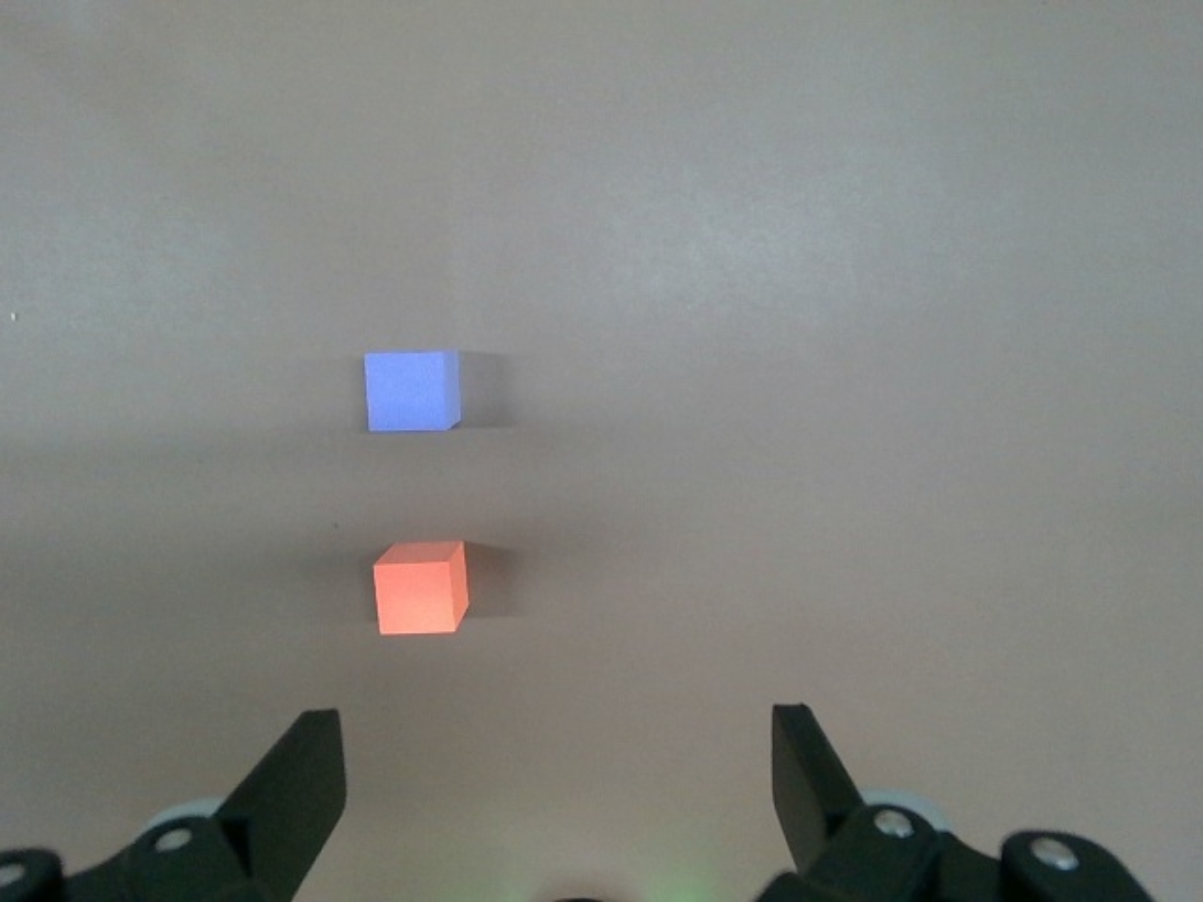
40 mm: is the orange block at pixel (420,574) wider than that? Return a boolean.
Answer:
True
